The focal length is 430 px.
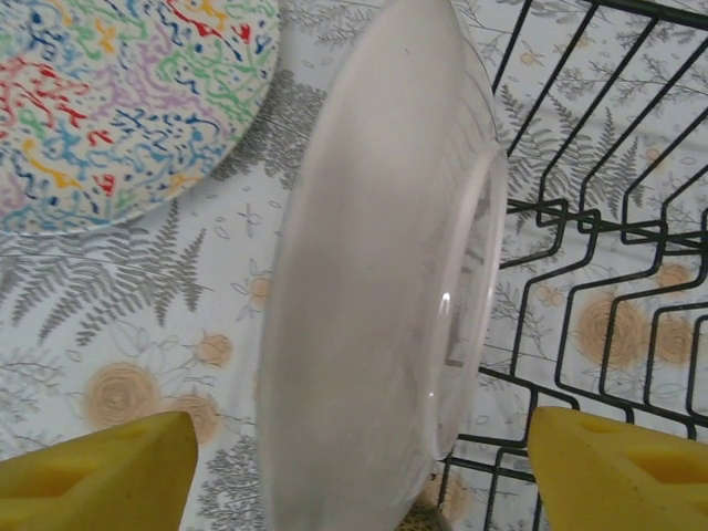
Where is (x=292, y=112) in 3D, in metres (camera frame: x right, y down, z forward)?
(-0.041, -0.097, 0.274)

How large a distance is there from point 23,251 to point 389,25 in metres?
0.259

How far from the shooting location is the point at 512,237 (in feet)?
0.887

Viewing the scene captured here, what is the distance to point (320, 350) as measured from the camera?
81 millimetres

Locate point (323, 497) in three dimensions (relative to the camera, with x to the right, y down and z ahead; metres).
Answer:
(-0.007, 0.051, 0.093)

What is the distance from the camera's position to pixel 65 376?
23.9 cm

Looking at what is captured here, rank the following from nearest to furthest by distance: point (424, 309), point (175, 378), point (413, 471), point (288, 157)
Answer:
point (424, 309), point (413, 471), point (175, 378), point (288, 157)

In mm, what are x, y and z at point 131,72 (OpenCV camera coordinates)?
(-134, -114, 254)

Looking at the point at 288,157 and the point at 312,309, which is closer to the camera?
the point at 312,309

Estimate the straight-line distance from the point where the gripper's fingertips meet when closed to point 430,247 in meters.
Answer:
0.043

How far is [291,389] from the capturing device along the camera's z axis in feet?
0.258

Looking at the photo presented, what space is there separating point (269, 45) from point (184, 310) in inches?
6.47

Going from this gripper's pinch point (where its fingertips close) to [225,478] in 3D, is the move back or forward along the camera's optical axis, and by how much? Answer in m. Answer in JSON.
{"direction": "forward", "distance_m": 0.143}

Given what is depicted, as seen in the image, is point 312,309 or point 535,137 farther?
point 535,137

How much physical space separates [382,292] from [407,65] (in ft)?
0.158

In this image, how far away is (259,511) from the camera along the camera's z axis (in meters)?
0.235

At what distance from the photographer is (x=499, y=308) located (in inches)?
10.33

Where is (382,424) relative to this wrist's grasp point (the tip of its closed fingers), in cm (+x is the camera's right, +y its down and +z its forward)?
(0.5, 0.2, 0.8)

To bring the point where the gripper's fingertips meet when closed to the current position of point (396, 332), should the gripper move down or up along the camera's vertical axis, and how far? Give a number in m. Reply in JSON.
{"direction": "up", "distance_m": 0.021}

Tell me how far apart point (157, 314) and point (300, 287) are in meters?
0.203

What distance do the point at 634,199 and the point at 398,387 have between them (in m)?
0.258

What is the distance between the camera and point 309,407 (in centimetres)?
8.2

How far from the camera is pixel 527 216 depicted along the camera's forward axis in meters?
0.273

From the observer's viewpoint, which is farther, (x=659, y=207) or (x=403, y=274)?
(x=659, y=207)

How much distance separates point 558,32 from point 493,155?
24.4cm

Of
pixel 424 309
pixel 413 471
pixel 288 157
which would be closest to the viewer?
pixel 424 309

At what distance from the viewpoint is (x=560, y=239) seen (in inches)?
10.48
